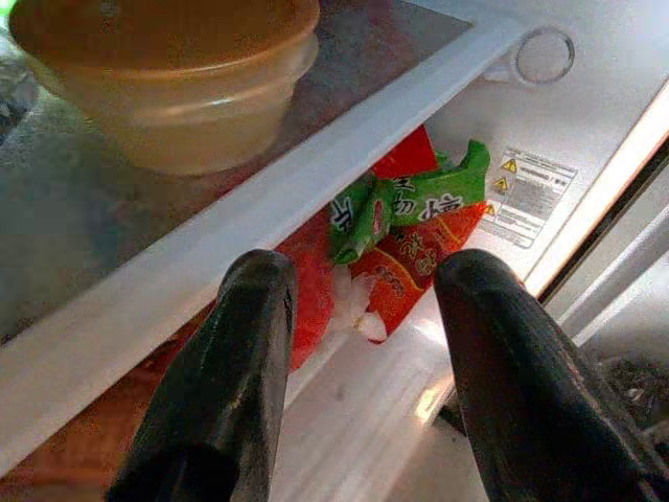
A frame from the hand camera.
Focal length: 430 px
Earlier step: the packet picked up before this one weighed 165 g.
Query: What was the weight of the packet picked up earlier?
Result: The earlier packet weighed 165 g.
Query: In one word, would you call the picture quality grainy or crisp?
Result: Grainy
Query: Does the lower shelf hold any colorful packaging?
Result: Yes, there are red and green packets there.
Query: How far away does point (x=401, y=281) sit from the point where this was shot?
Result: 16.1 inches
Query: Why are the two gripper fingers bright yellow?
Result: They're black, not yellow.
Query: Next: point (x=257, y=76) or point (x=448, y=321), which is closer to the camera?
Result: point (x=448, y=321)
